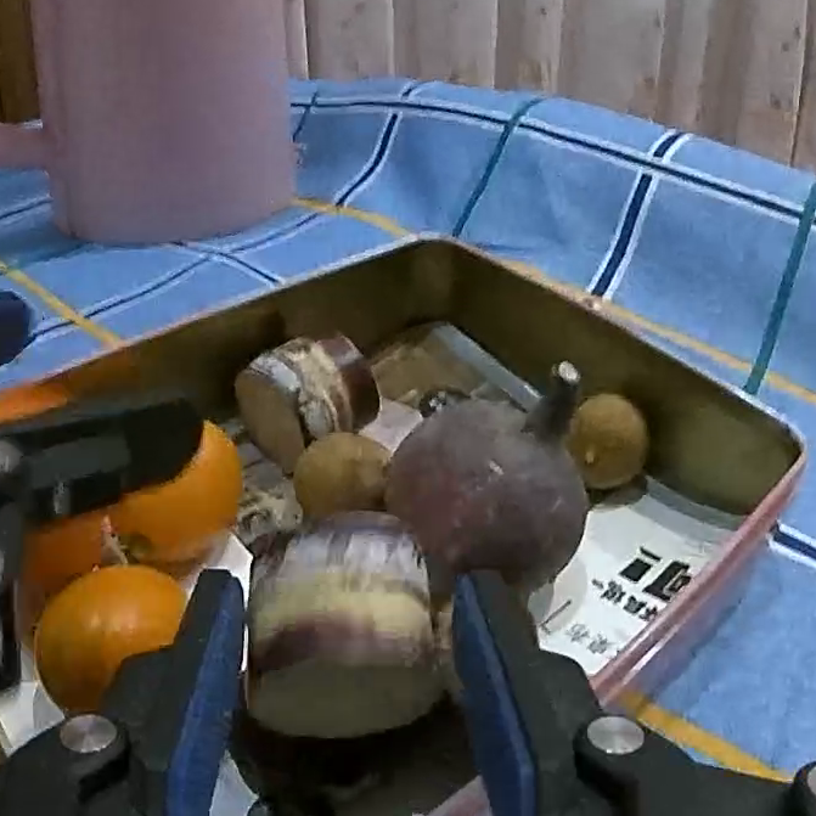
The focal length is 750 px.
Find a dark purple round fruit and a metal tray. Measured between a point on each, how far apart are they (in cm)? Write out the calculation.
Dark purple round fruit: at (488, 493), depth: about 15.9 cm
Metal tray: at (688, 377), depth: about 19.3 cm
Gap across the image: about 7.0 cm
Depth gap = 19.3 - 15.9 = 3.4 cm
Distance = sqrt(gap across the image^2 + depth gap^2) = sqrt(7.0^2 + 3.4^2) = 7.8 cm
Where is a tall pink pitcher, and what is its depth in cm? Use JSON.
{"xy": [141, 37], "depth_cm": 31.5}
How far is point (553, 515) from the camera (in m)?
0.161
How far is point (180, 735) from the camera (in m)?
0.079
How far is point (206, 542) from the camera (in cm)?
18.8
